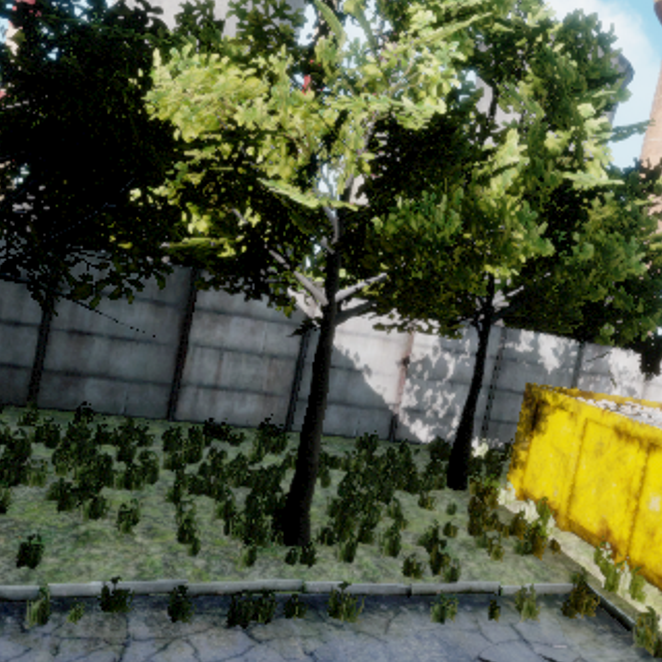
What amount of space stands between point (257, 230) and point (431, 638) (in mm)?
5722

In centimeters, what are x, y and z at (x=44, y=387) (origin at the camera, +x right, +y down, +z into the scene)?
(-622, 127, 1603)

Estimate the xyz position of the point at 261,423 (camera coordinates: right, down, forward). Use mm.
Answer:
(-1535, 2234, 16571)

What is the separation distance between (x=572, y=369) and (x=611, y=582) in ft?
34.5

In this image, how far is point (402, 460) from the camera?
49.3ft

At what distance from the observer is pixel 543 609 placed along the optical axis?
9.07 meters

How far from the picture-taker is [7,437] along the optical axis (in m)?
13.2

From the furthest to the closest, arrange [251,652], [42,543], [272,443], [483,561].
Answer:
[272,443] > [483,561] > [42,543] > [251,652]

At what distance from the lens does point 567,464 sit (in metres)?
13.0

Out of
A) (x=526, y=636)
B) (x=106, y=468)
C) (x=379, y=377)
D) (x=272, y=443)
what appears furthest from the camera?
(x=379, y=377)

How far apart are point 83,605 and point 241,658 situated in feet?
5.89

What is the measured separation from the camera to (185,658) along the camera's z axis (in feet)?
23.3

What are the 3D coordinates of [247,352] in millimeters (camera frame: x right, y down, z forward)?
(-1941, 540, 17110)

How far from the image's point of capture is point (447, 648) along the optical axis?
767cm

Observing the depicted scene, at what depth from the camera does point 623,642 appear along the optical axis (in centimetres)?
855

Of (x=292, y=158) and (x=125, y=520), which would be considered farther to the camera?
(x=125, y=520)

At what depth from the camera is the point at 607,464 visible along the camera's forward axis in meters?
12.0

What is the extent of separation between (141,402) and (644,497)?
37.5 feet

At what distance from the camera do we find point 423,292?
9774mm

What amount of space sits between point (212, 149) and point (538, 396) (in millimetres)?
9339

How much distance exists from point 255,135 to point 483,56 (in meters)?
4.31

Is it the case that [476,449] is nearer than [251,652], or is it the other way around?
[251,652]

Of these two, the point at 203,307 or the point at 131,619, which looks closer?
the point at 131,619
